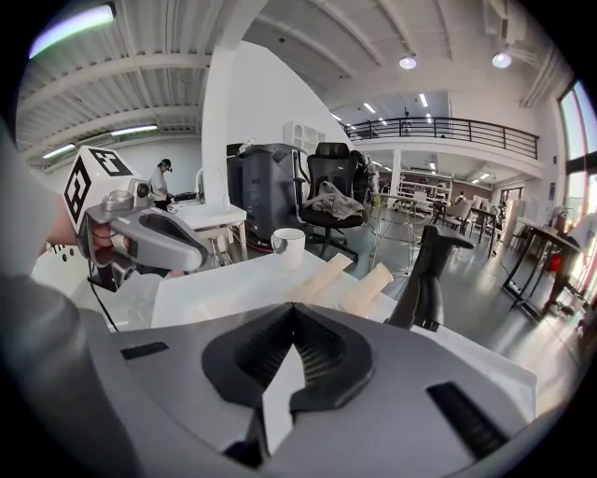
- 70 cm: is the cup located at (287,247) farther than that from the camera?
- no
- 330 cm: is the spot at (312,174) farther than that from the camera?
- no
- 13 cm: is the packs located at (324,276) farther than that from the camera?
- yes
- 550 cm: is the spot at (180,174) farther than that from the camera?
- no
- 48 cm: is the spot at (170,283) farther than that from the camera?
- no
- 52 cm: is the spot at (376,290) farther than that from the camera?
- no
